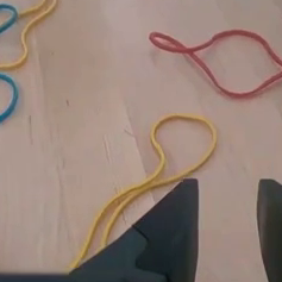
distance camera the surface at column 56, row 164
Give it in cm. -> About 22.8 cm.
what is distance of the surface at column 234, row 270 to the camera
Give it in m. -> The camera is 0.188 m from the surface at column 234, row 270.
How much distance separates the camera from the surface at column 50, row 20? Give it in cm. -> The camera is 29.7 cm from the surface at column 50, row 20.
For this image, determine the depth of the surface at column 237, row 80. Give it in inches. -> 10.1 in from the camera.
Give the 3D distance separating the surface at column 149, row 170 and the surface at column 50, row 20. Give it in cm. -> About 14.8 cm apart.
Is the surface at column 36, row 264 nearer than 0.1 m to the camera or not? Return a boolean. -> false
